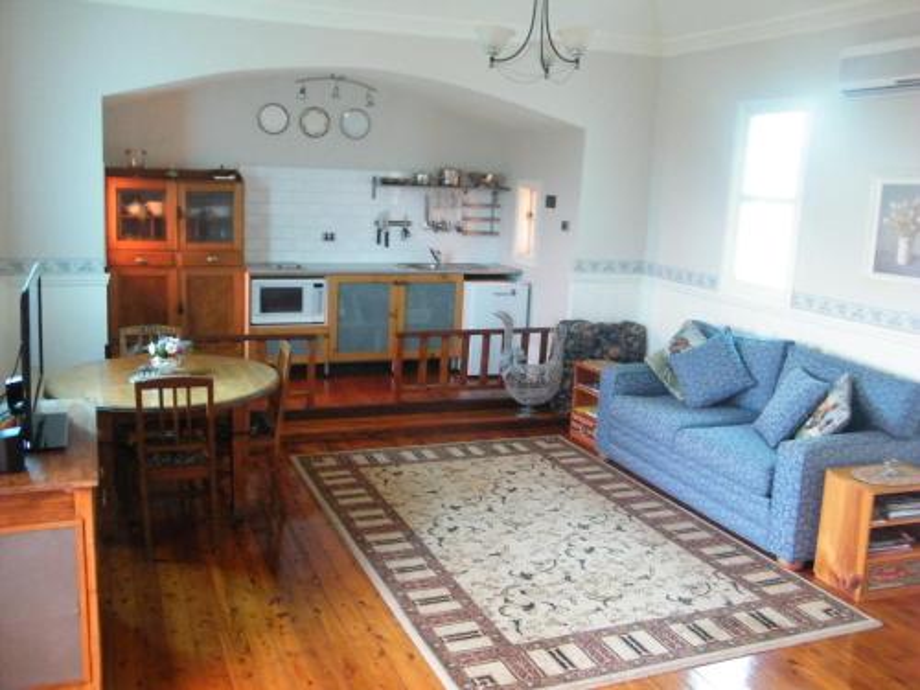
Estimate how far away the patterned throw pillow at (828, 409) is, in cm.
463.9
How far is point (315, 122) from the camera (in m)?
7.672
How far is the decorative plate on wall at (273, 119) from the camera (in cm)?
753.9
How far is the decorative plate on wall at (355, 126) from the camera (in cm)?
780.9
